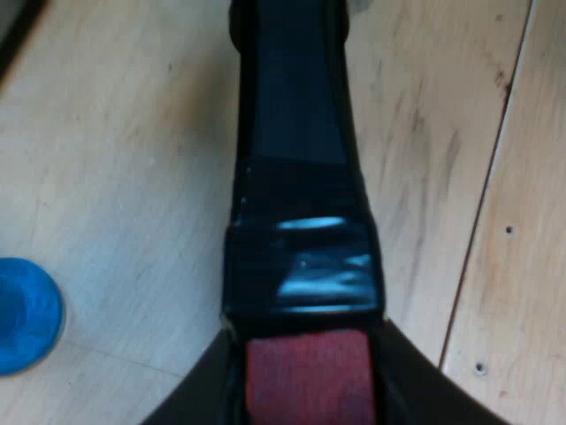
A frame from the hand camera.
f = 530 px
1. I'm trying to figure out if the point at (x=61, y=21) or the dark handle at (x=296, y=150) is closer to the camera. Which?
Weighing the point at (x=61, y=21) against the dark handle at (x=296, y=150) for camera distance, the nearer is the dark handle at (x=296, y=150).
2. Give me the depth of the point at (x=395, y=32). (in inches)
The z-distance from the camera to the point at (x=395, y=32) is 12.0 inches.
3. The table at (x=115, y=159) from the dark handle at (x=296, y=150), distance (inches)?
distance from the table at (x=115, y=159) to the dark handle at (x=296, y=150) is roughly 7.6 inches
4. Range to the table at (x=115, y=159) (inches)?
In camera coordinates, the table at (x=115, y=159) has a depth of 10.6 inches.
